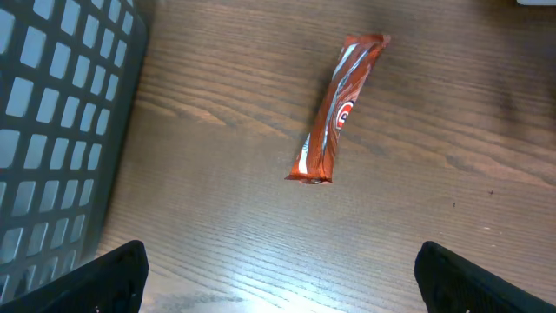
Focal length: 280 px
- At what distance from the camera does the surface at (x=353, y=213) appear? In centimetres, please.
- Estimated at 30.3 centimetres.
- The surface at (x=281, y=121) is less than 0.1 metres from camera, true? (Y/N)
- N
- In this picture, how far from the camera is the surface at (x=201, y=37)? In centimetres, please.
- Around 34.2 centimetres.
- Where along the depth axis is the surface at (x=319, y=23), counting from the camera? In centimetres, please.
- It's 32.6 centimetres away.
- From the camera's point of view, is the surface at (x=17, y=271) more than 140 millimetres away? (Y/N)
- Y
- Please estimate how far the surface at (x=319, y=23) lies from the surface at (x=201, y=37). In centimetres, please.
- I'd say 14.2 centimetres.
